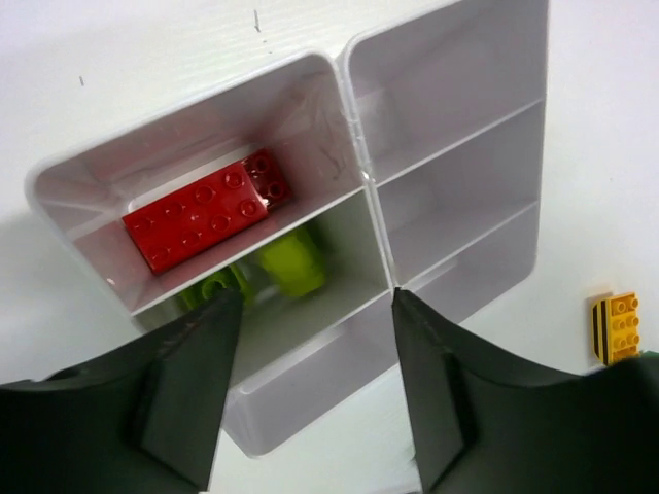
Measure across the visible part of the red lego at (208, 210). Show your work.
Real size: about 6.3 cm
Opposite edges: (138, 246), (254, 188)
Apparent size = sqrt((254 - 138)^2 + (246 - 188)^2) = 130 px
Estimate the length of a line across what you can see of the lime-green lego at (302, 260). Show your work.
Real size: about 3.0 cm
Opposite edges: (273, 278), (319, 250)
Apparent size = sqrt((319 - 273)^2 + (278 - 250)^2) = 54 px
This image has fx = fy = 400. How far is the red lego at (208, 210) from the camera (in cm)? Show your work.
Distance from the camera = focal length * real size / apparent size = 400 * 6.3 / 130 = 19.4 cm
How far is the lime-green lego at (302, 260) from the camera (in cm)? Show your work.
Distance from the camera = focal length * real size / apparent size = 400 * 3.0 / 54 = 22.2 cm
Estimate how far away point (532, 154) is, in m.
0.20
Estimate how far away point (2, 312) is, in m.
0.21
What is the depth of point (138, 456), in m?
0.07
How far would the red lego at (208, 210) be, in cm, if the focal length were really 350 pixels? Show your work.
Distance from the camera = focal length * real size / apparent size = 350 * 6.3 / 130 = 17.0 cm
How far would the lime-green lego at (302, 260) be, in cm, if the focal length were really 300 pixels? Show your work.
Distance from the camera = focal length * real size / apparent size = 300 * 3.0 / 54 = 16.7 cm
